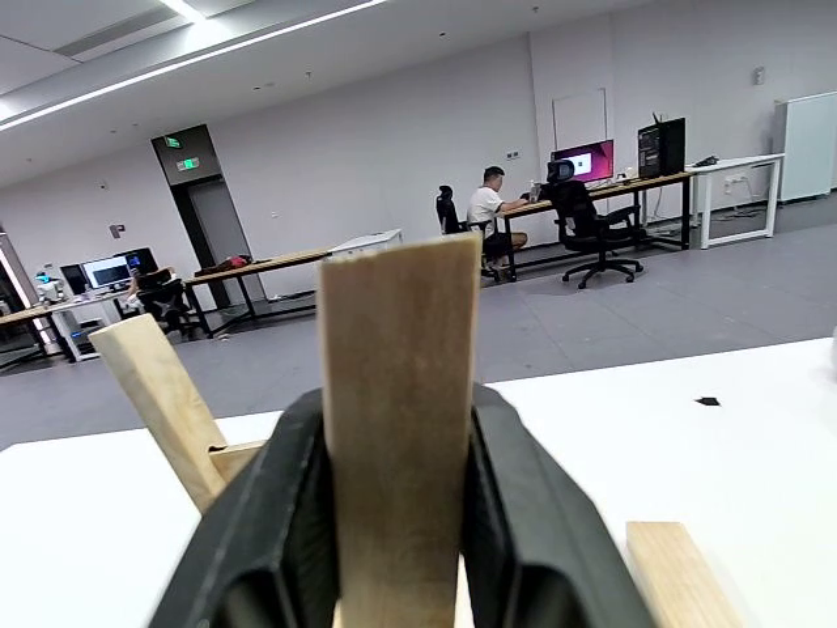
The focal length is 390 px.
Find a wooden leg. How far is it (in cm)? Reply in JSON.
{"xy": [396, 326], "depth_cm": 6.3}
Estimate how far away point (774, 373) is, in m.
0.39
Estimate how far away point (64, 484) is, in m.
0.49
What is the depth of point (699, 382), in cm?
39.9
